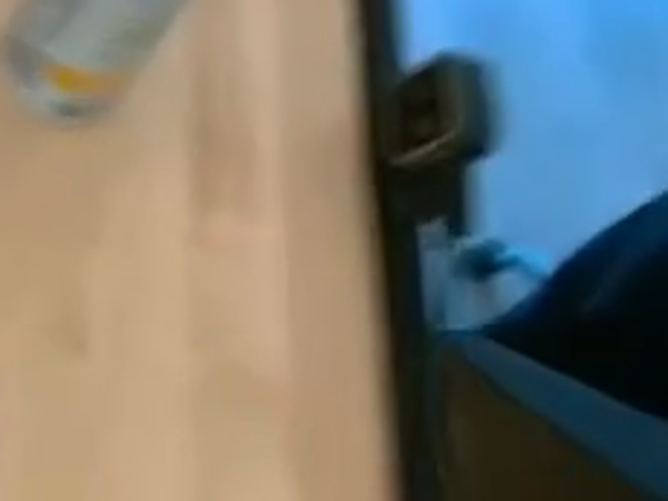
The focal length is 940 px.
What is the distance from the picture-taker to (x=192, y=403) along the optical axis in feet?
1.25

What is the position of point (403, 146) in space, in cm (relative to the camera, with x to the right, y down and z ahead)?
(3.0, -4.9, 45.8)

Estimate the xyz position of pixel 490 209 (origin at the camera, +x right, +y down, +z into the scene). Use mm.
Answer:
(252, -70, 1684)

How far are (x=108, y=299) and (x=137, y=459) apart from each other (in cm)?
6.4

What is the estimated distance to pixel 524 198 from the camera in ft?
5.69

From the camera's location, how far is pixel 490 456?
9.7 cm

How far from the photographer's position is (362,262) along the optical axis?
17.82 inches

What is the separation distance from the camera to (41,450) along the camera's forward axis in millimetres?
341

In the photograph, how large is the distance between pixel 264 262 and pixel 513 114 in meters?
1.44

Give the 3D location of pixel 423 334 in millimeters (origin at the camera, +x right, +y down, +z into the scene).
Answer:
(38, 38, 451)

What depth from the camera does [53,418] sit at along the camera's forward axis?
0.35 metres

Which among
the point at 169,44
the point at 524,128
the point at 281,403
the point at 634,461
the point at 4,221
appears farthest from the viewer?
the point at 524,128

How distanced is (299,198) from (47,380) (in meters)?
0.15

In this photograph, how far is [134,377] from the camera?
1.217 ft

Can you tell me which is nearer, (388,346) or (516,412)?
(516,412)

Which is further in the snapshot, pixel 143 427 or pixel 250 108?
pixel 250 108

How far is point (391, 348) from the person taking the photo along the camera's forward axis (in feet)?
1.46

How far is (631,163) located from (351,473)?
1621 millimetres

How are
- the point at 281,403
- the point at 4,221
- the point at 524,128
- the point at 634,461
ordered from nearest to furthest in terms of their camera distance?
the point at 634,461 < the point at 4,221 < the point at 281,403 < the point at 524,128

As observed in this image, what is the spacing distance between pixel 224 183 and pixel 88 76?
0.09 meters

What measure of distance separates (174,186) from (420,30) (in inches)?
54.99

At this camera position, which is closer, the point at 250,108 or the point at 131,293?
the point at 131,293

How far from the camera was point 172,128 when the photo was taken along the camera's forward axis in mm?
419
